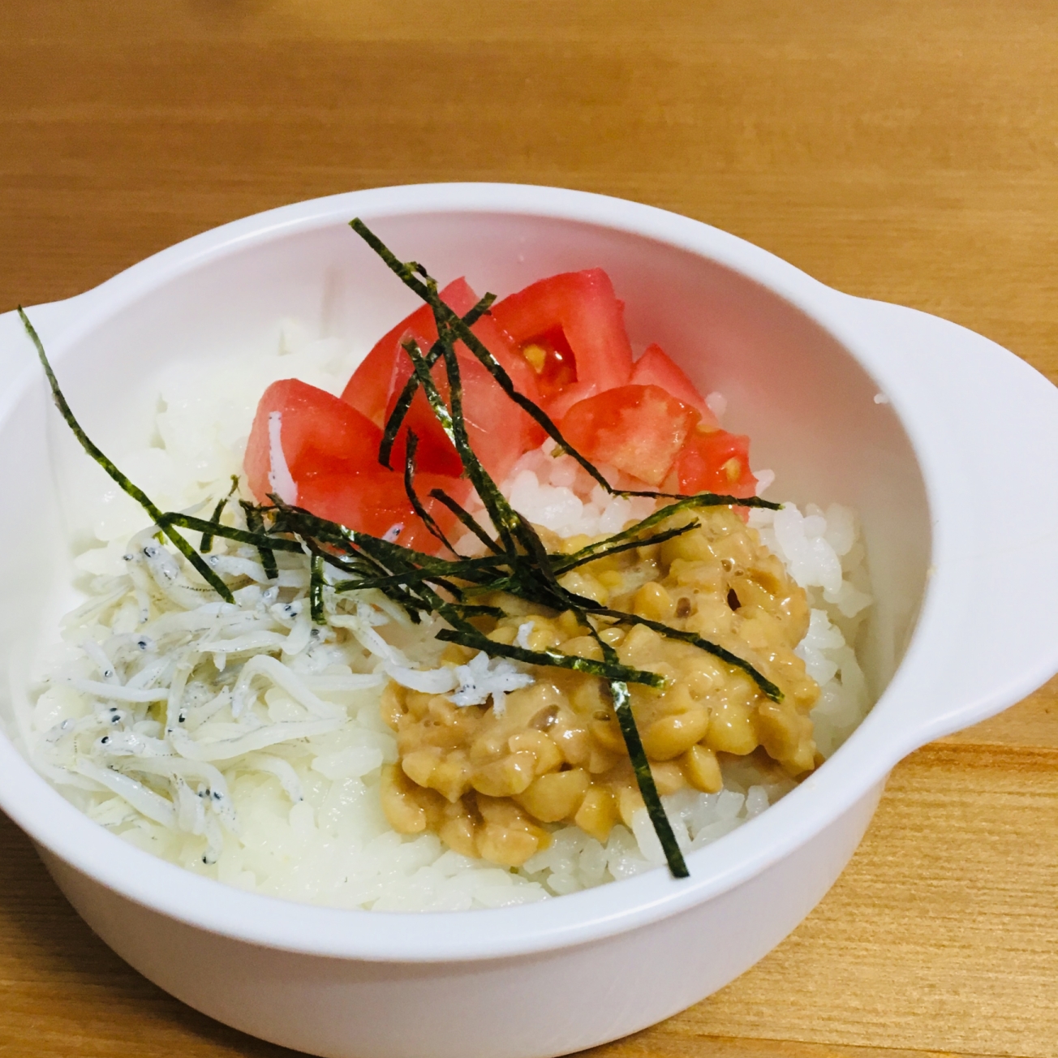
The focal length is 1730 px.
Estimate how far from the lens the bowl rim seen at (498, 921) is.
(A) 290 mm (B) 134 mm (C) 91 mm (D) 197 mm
(D)
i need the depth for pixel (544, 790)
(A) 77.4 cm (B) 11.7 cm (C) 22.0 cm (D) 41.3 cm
(C)
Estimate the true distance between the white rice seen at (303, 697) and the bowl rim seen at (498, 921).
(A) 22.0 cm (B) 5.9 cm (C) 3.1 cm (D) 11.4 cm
(B)
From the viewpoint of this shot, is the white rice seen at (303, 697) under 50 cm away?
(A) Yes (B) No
(A)
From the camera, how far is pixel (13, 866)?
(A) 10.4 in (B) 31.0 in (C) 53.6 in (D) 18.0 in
(A)
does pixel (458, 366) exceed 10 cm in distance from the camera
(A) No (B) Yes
(B)
